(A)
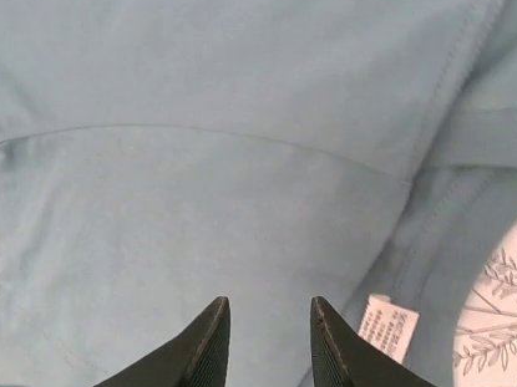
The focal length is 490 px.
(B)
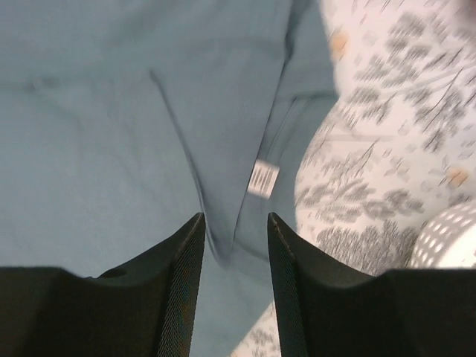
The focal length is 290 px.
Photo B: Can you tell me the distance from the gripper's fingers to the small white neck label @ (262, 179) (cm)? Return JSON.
{"result_cm": 11}

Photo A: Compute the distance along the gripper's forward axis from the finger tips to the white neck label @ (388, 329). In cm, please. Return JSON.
{"result_cm": 3}

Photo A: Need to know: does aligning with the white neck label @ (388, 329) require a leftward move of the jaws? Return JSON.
{"result": false}

